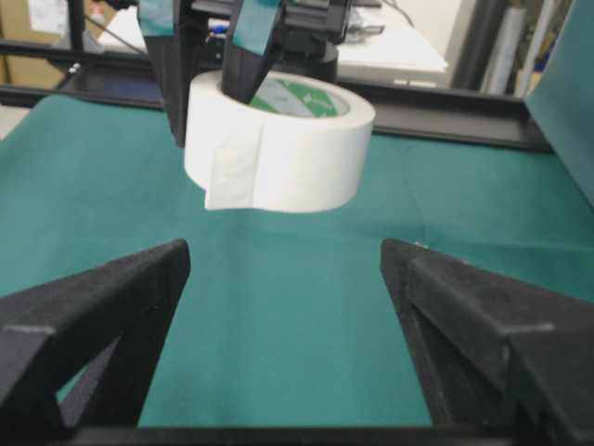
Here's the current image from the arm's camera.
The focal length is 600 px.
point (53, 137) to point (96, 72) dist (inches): 10
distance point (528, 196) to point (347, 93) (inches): 15
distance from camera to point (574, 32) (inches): 32
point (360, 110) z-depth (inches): 14
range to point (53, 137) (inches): 29
